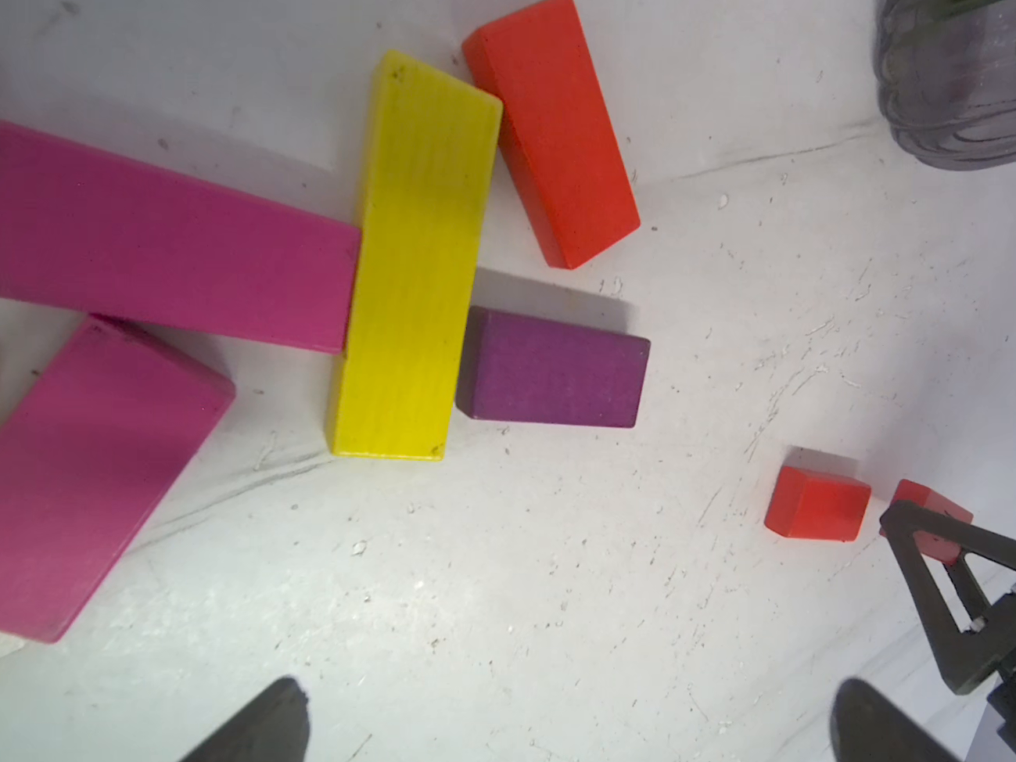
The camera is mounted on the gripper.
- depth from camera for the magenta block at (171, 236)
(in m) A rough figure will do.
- 0.10 m.
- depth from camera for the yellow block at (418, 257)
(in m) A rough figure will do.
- 0.13 m.
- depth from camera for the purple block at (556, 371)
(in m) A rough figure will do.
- 0.16 m.
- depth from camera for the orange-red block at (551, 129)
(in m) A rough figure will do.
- 0.14 m.
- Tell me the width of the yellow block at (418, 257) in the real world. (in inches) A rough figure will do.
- 1 in.
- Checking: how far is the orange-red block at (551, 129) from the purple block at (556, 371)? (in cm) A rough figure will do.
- 6 cm.
